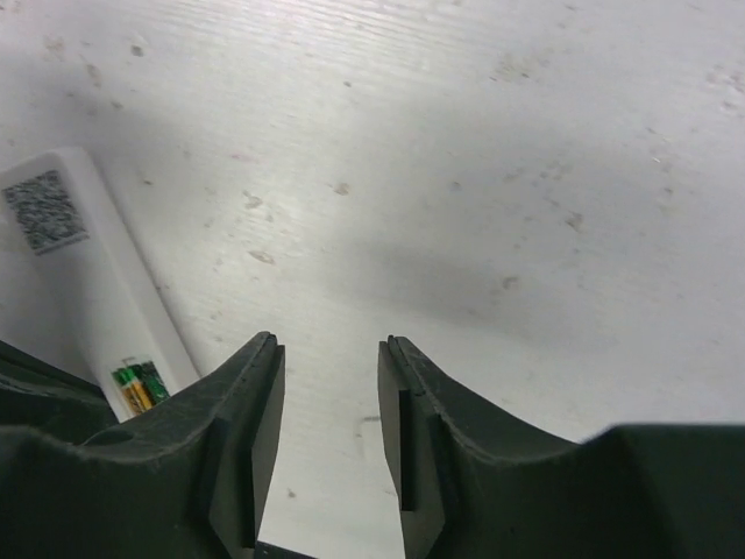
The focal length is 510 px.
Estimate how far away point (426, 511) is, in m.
0.084
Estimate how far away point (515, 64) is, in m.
0.179
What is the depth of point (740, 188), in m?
0.184
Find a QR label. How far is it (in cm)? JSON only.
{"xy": [36, 198], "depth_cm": 19.4}
